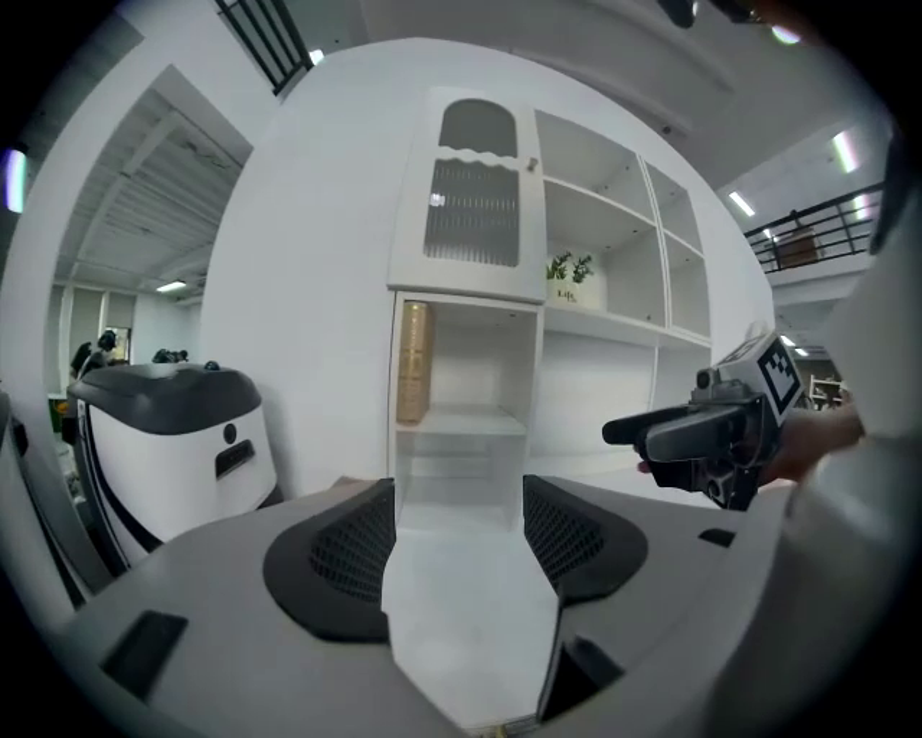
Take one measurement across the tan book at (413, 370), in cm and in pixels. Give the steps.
Physical size: about 22.6 cm
Edge pixels: (410, 425), (419, 301)
Apparent size = sqrt((419 - 410)^2 + (425 - 301)^2) = 124 px
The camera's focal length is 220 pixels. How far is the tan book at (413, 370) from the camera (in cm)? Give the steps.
Depth = focal length * physical size / apparent size = 220 * 22.6 / 124 = 40.1 cm
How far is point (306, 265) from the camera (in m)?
0.66
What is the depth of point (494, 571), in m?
0.32
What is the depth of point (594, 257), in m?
0.66
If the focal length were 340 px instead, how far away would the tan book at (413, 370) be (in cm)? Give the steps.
Depth = focal length * physical size / apparent size = 340 * 22.6 / 124 = 62.0 cm
